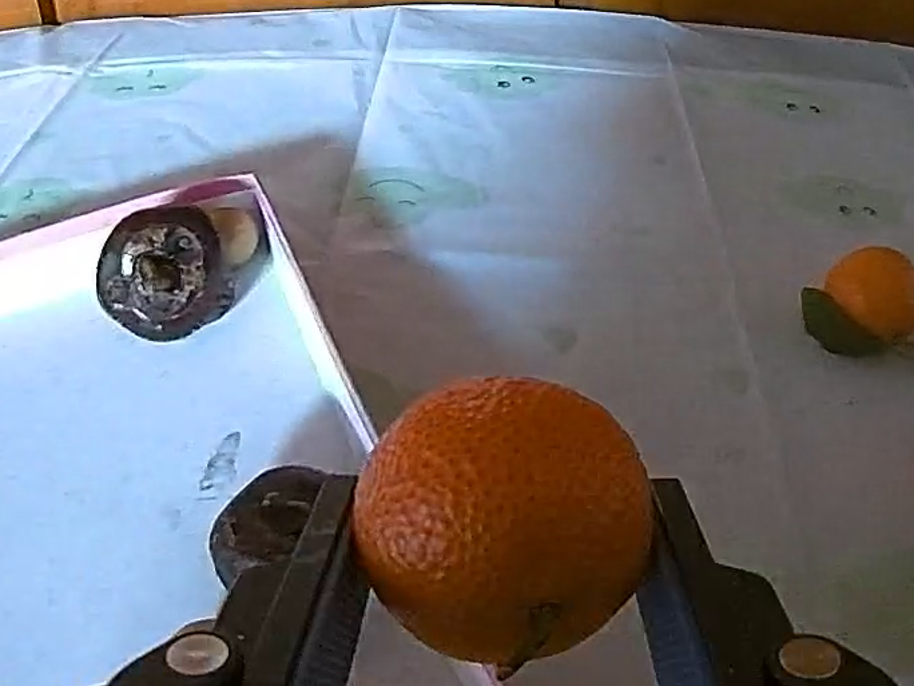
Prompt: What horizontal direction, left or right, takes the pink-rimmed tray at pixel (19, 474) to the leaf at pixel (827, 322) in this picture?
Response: Right

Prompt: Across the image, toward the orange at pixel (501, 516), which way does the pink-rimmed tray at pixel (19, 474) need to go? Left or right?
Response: Right

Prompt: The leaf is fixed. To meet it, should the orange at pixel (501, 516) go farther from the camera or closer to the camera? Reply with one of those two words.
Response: Farther

